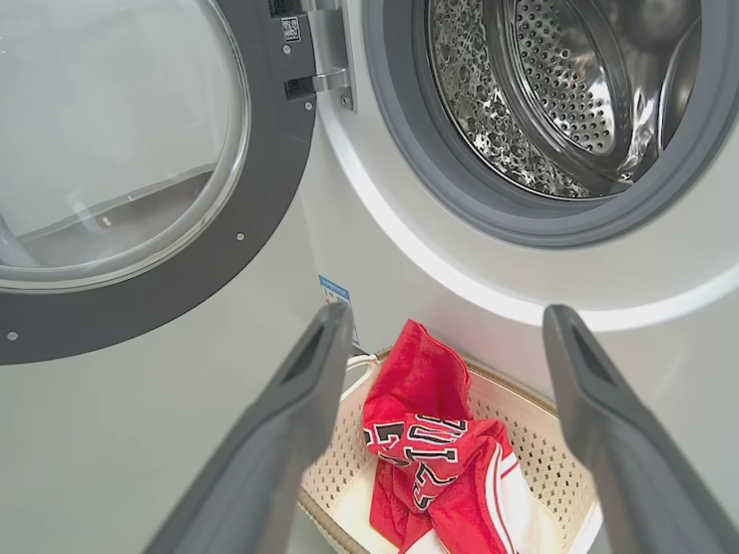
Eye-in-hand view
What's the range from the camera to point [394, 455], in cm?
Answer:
49.4
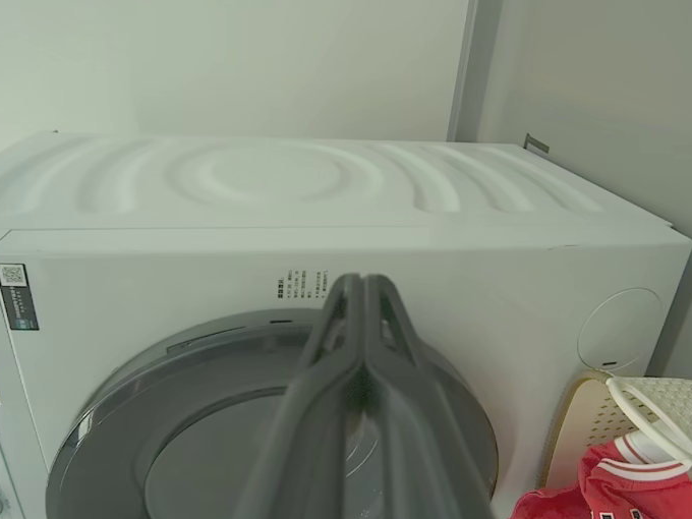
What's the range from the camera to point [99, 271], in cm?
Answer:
30.0
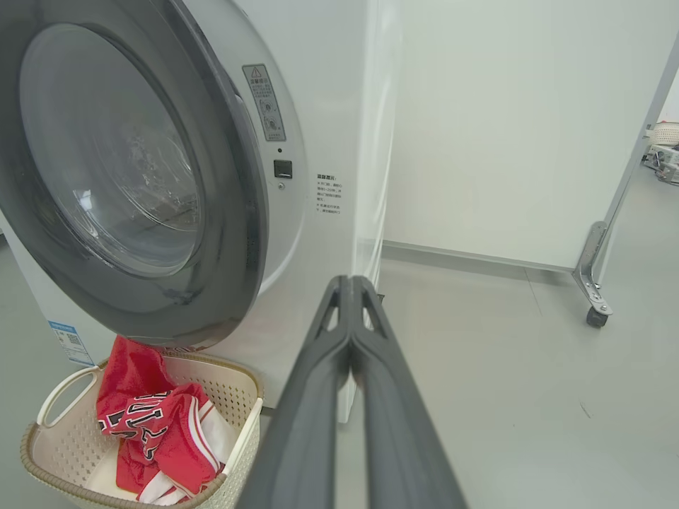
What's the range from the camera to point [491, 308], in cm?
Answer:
95.5
